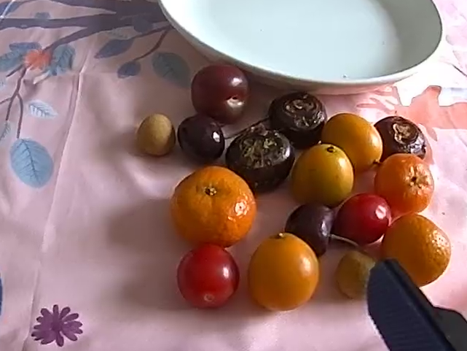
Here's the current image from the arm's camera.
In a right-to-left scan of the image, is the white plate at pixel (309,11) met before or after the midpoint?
before

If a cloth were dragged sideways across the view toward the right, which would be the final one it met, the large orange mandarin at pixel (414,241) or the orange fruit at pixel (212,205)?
the large orange mandarin

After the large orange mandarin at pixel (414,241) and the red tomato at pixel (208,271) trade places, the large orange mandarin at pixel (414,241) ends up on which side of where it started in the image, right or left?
left

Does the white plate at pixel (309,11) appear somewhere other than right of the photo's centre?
no

